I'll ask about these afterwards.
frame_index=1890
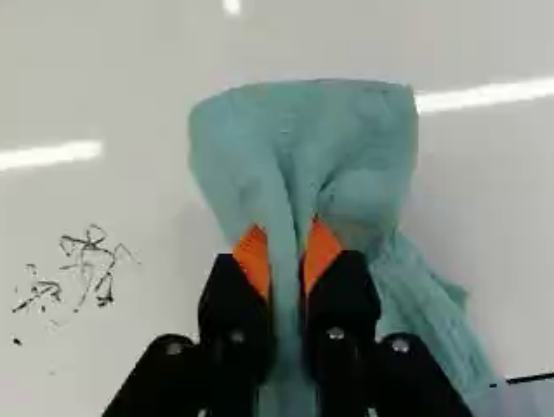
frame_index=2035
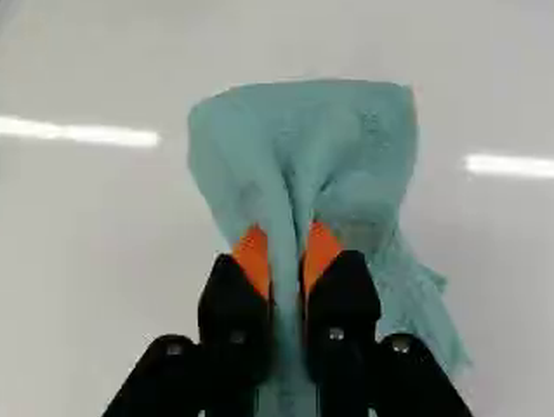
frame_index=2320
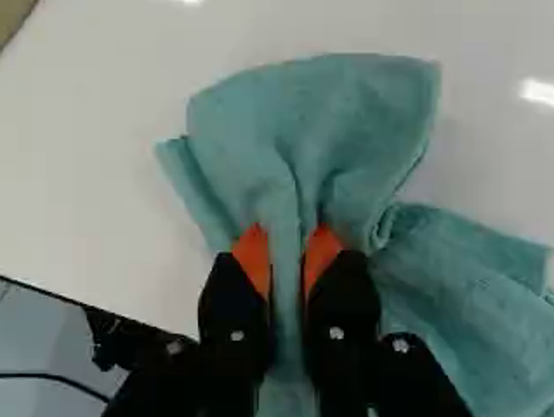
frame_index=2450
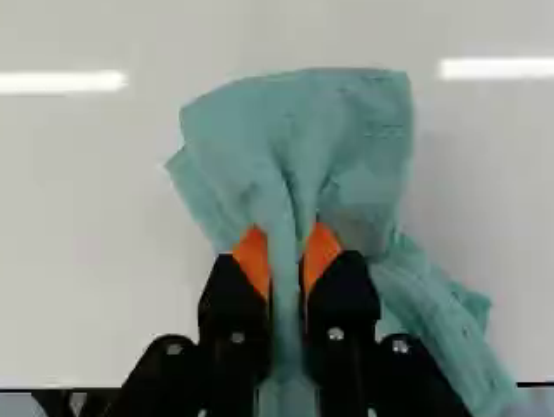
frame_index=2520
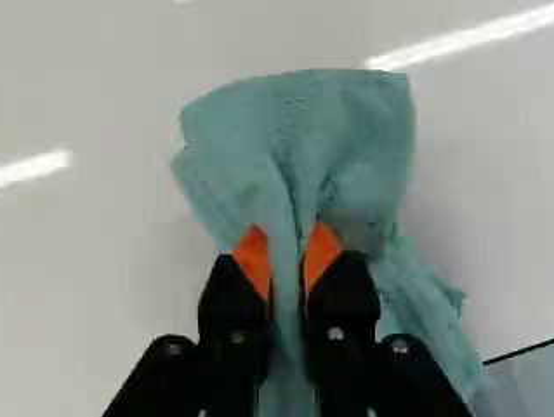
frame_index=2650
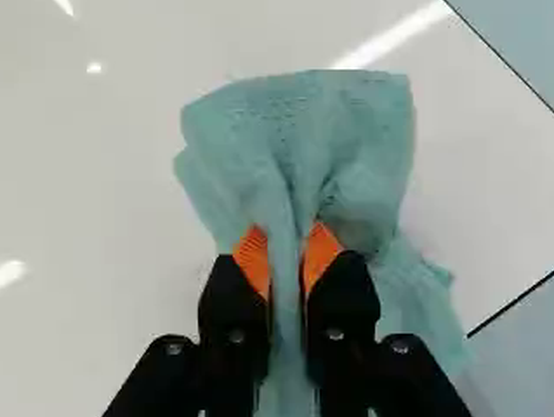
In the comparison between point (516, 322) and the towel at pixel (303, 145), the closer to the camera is the towel at pixel (303, 145).
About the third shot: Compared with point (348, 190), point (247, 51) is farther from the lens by 6.5 cm.
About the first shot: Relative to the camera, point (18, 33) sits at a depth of 31.8 cm.
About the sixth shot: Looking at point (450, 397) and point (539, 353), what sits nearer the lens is point (450, 397).
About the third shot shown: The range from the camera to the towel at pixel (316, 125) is 15.2 cm.
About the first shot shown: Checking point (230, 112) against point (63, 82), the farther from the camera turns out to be point (63, 82).
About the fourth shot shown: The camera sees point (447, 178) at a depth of 24.5 cm.
